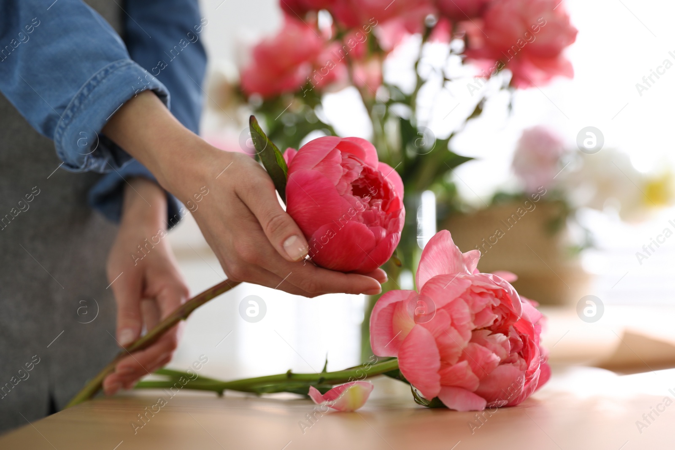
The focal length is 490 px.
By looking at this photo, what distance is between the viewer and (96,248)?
66cm

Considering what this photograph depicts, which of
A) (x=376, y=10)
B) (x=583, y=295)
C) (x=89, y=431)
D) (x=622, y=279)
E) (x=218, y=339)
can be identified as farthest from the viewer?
(x=218, y=339)

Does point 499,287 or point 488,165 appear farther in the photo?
point 488,165

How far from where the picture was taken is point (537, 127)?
3.19 ft

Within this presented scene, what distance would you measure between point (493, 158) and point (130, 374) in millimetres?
1131

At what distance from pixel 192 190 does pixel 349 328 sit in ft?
1.86

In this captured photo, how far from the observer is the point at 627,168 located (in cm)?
95

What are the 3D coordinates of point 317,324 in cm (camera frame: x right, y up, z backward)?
(-8, -40, -198)

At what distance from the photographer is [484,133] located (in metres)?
1.29

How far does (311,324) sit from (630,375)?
1.65 m

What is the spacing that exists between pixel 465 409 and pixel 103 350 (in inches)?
22.3

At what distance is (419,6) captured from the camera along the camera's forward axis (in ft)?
1.82

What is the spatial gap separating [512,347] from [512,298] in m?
0.03

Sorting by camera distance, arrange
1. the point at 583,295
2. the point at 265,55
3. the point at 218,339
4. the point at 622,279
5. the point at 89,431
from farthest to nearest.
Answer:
1. the point at 218,339
2. the point at 622,279
3. the point at 583,295
4. the point at 265,55
5. the point at 89,431

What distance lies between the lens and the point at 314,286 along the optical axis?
0.29 meters

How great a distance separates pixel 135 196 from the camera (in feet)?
1.92

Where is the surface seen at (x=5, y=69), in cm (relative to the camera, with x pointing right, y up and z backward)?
(-26, 12, -39)

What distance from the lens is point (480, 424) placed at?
10.5 inches

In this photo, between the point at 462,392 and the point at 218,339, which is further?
the point at 218,339

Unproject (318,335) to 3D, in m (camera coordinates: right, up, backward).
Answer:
(-0.08, -0.44, -1.95)

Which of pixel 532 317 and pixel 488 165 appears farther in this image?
pixel 488 165

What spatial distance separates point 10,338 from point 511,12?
2.08 ft

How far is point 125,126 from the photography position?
0.35 metres
